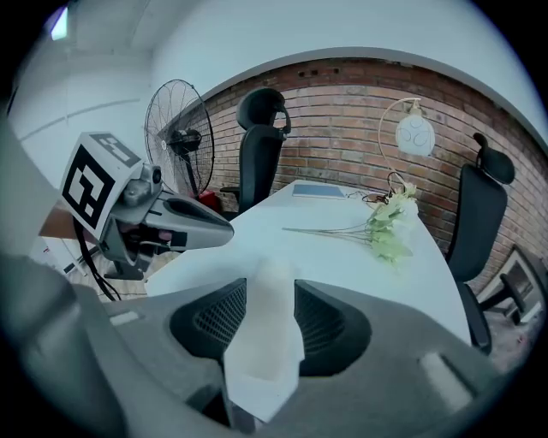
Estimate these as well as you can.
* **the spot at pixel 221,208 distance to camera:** 1.447 metres.
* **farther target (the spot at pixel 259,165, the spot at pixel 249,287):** The spot at pixel 259,165.
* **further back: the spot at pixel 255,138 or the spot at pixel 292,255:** The spot at pixel 255,138.
